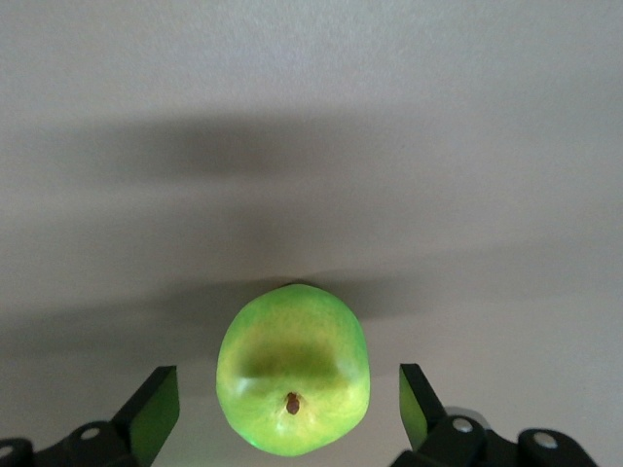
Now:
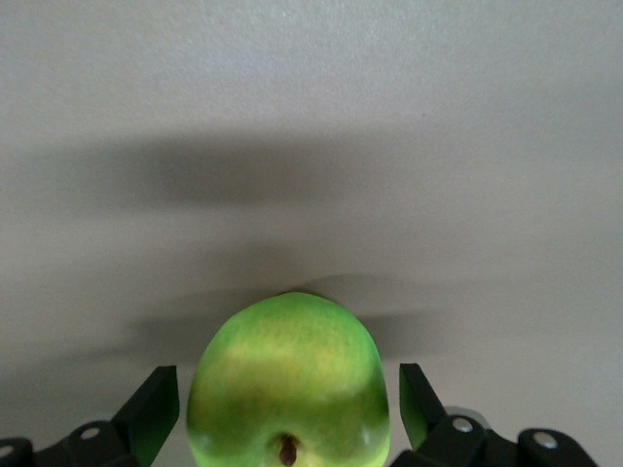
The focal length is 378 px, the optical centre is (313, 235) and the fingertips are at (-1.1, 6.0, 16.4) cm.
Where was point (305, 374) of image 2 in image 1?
[306, 347]
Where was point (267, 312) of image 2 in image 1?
[277, 301]
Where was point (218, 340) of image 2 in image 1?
[239, 320]
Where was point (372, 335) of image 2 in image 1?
[359, 317]
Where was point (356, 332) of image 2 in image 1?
[346, 316]
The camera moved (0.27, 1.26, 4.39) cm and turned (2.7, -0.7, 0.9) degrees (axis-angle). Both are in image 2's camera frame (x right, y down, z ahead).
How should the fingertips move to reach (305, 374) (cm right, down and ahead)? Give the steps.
Same point in image 1: (306, 347)
Lens distortion: small
With the camera's turn undone = (306, 347) rotated by (-2.7, 0.7, -0.9) degrees = (312, 367)
Parallax in x = 312 - 305 = 7 px, too small to triangulate
Estimated depth ~ 13.1 cm
Right of the camera = (x - centre x) * depth / focal length = (305 - 313) * 13.1 / 378 = -0.3 cm
Down from the camera = (y - centre y) * depth / focal length = (374 - 235) * 13.1 / 378 = 4.8 cm
Offset = (right, down, depth) - fingertips = (-0.3, 4.8, 13.1) - (-1.1, 6.0, 16.4) = (0.8, -1.2, -3.3) cm
Is that point where the fingertips would close? maybe
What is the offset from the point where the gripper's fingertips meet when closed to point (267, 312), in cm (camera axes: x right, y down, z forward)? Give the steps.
Same point in image 1: (277, 301)
Lens distortion: small
With the camera's turn undone = (277, 301) rotated by (-2.7, 0.7, -0.9) degrees = (283, 320)
Parallax in x = 283 - 267 = 16 px
Pixels from centre = 283 - 313 = -30 px
Depth = (focal length * move right - pixels from centre * move ahead) / parallax = (378 * 0.27 - (-30) * 4.39) / 16 = (102.06 - (-131.7)) / 16 = 233.76 / 16 = 14.6 cm
Right of the camera = (x - centre x) * depth / focal length = (267 - 313) * 14.6 / 378 = -1.8 cm
Down from the camera = (y - centre y) * depth / focal length = (312 - 235) * 14.6 / 378 = 3.0 cm
Offset = (right, down, depth) - fingertips = (-1.8, 3.0, 14.6) - (-1.1, 6.0, 16.4) = (-0.7, -3.0, -1.8) cm
Is that point where the fingertips would close? no
